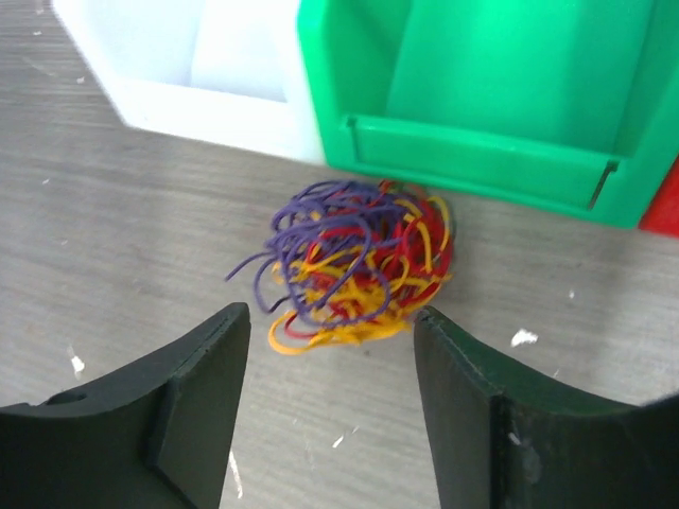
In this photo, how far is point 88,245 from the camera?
0.299 meters

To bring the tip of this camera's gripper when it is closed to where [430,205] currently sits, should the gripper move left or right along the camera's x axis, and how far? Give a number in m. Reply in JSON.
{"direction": "right", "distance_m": 0.041}

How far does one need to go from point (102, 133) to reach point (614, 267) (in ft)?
0.974

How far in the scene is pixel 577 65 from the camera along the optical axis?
0.617ft

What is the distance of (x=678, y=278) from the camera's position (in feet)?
0.586

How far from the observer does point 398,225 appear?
0.177 metres

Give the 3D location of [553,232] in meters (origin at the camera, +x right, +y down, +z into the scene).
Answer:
(0.091, -0.009, 0.195)

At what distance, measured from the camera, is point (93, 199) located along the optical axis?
0.296 metres

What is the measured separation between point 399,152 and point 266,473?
7.38 inches

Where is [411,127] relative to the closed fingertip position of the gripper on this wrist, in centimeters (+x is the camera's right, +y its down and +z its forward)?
(3.0, -6.7, 2.3)

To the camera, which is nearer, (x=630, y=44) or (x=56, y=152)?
(x=630, y=44)

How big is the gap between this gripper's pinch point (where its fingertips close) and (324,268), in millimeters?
30

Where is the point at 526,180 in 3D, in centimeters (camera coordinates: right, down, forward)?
(6.7, -2.6, 16.5)

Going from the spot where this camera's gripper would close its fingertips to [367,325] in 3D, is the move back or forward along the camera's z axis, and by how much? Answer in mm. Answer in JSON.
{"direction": "forward", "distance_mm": 29}

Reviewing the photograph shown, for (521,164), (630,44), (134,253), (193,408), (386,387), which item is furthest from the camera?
(134,253)

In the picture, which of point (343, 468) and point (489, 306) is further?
point (343, 468)

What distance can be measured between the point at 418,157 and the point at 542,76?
6.9 cm

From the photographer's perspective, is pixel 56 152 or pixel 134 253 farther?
pixel 56 152

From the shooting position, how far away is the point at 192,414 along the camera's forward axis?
0.289ft

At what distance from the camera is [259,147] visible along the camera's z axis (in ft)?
0.699

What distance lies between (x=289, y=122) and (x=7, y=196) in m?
0.259

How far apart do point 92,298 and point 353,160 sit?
211mm

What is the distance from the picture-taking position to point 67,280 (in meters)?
0.308

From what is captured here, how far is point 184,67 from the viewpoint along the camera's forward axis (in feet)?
0.838

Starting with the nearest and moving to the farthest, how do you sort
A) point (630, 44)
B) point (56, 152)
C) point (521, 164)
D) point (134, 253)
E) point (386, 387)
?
point (521, 164)
point (630, 44)
point (386, 387)
point (134, 253)
point (56, 152)

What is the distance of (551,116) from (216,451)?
179 millimetres

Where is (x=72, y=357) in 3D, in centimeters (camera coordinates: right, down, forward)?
(-18.1, 7.0, 30.8)
